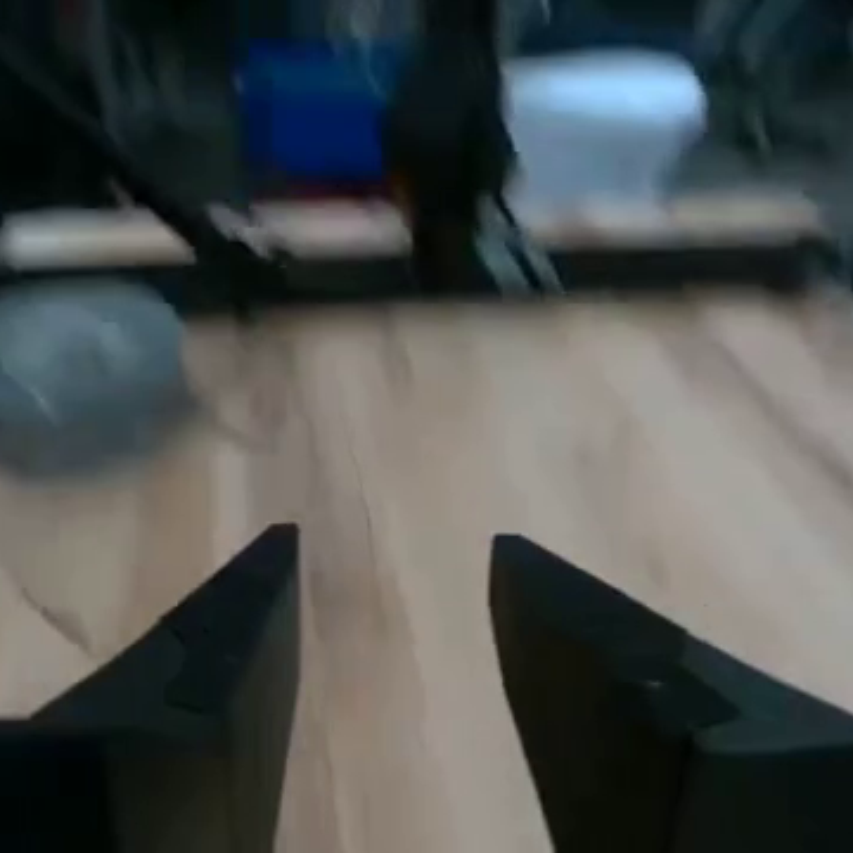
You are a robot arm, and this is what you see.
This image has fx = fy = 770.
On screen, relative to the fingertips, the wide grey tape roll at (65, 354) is higher.
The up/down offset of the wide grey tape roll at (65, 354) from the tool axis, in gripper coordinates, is 6.6 cm down.
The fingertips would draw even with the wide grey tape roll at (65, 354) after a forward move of 36.5 cm.
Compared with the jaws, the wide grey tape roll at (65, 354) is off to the left.
